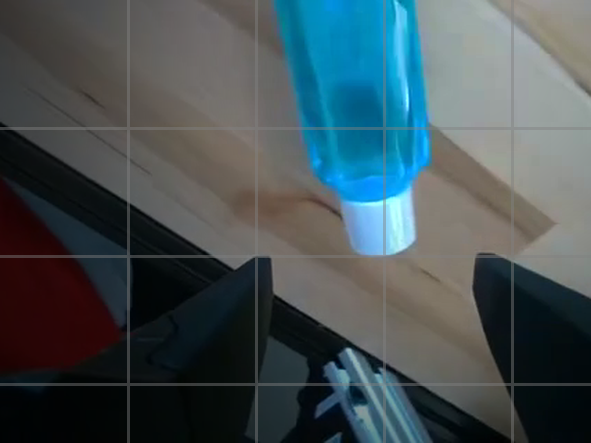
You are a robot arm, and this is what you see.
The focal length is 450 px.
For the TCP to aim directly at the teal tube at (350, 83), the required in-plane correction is 0.007 m left and 0.042 m up.
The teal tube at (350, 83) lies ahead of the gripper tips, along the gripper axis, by 0.019 m.
